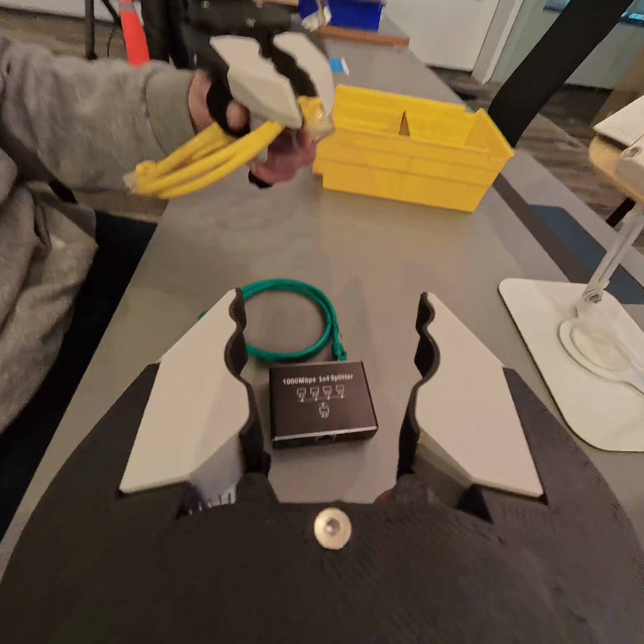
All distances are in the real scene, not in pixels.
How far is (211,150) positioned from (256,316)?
0.157 meters

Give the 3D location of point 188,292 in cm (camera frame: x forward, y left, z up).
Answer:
(34.1, 14.7, 3.4)

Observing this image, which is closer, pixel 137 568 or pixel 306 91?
pixel 137 568

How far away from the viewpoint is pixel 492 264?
429 mm

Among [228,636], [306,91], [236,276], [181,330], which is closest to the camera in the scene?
[228,636]

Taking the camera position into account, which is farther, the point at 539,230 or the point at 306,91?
the point at 539,230

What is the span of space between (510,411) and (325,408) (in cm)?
17.9

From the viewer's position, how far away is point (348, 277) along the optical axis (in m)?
0.381

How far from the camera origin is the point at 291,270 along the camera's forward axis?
380 millimetres

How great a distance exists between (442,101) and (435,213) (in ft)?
2.446

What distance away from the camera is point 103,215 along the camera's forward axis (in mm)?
427

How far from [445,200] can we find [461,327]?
479 millimetres

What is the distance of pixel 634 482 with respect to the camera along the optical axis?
253mm

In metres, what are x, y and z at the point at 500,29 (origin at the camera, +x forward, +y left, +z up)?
(3.803, -2.302, 3.776)

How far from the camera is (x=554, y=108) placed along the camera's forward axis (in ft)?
12.041

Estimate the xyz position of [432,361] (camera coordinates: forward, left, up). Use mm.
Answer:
(93, -35, -12)

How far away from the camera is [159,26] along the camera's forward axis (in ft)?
5.431

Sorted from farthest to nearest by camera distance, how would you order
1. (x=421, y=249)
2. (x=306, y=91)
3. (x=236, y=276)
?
(x=421, y=249), (x=236, y=276), (x=306, y=91)

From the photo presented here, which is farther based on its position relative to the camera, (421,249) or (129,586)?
(421,249)

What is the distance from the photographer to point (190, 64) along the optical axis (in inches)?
69.63

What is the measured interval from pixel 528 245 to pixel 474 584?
551 millimetres

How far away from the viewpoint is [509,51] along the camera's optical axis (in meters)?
3.910

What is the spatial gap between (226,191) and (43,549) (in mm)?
502
